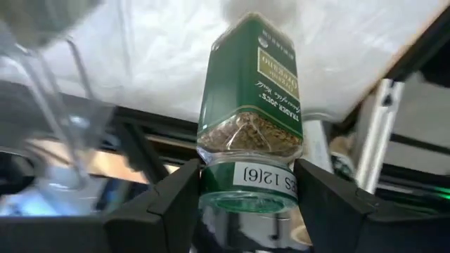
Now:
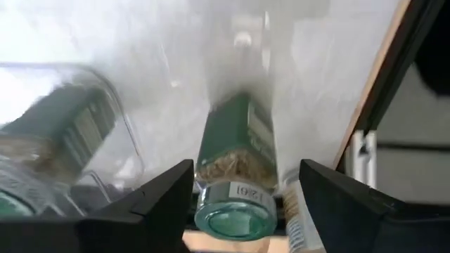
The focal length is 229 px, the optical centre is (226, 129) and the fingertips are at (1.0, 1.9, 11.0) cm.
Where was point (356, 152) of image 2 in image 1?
[378, 100]
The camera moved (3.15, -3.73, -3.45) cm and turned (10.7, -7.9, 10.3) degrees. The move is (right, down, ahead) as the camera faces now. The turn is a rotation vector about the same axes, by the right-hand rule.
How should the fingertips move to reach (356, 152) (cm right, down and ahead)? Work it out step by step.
Match in image 1: (378, 100)
Lens distortion: small
Corrected for the turn = (378, 100) rotated by (-10.7, 7.9, -10.3) degrees = (420, 110)
Parallax in x = 420 - 356 = 64 px
Pixels from centre = 420 - 226 = 194 px
Depth = (focal length * move right - pixels from centre * move ahead) / parallax = (229 * 3.15 - 194 * (-3.45)) / 64 = (721.35 - (-669.3)) / 64 = 1390.65 / 64 = 21.7 cm
Right of the camera = (x - centre x) * depth / focal length = (356 - 226) * 21.7 / 229 = 12.3 cm
Down from the camera = (y - centre y) * depth / focal length = (152 - 129) * 21.7 / 229 = 2.2 cm
From the fingertips = (right, down, depth) - fingertips = (12.3, 2.2, 21.7) - (1.0, 1.9, 11.0) = (11.3, 0.3, 10.7) cm
Between the fingers? no
